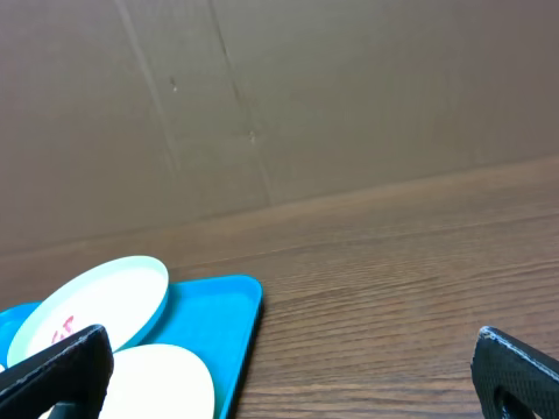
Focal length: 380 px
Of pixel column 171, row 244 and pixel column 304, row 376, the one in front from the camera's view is pixel column 304, row 376.
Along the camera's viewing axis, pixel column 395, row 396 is 28 centimeters out.
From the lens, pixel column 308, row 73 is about 55 centimeters away.
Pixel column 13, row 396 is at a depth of 6 centimeters.
